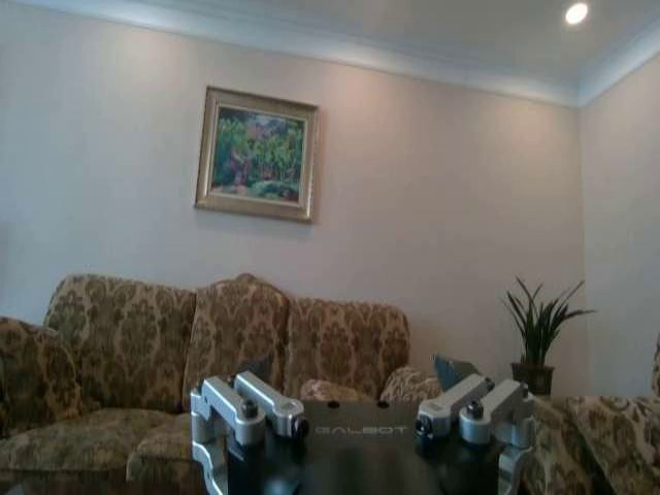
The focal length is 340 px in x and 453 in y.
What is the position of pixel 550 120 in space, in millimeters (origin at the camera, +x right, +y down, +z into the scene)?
(1813, -834, 2743)

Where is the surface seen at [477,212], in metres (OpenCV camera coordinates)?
(1.114, -0.237, 2.531)

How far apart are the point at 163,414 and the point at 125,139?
4.606 ft

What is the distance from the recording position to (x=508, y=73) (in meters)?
2.69

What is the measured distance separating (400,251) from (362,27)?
127.7 centimetres

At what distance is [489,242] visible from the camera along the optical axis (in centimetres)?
251.5

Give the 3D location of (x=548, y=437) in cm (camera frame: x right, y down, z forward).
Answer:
(75.7, 47.9, 115.7)

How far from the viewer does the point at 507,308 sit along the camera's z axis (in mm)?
2474

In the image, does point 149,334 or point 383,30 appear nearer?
point 149,334

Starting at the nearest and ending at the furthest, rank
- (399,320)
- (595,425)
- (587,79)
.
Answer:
1. (595,425)
2. (399,320)
3. (587,79)

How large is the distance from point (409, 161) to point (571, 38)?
1.35 m

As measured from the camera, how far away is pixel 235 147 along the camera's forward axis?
7.614 feet

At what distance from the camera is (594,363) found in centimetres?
244.9

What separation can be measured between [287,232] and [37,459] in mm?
1506

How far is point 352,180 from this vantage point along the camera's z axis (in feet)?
7.96

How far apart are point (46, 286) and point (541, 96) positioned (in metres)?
3.74

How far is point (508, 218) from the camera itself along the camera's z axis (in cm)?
256.3

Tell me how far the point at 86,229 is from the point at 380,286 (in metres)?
1.94

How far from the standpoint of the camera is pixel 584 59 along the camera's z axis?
2.57 metres

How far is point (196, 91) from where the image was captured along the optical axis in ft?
7.67

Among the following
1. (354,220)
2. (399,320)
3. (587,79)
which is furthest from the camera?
(587,79)

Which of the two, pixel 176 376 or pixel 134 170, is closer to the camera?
pixel 176 376

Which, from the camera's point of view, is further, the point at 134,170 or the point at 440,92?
the point at 440,92
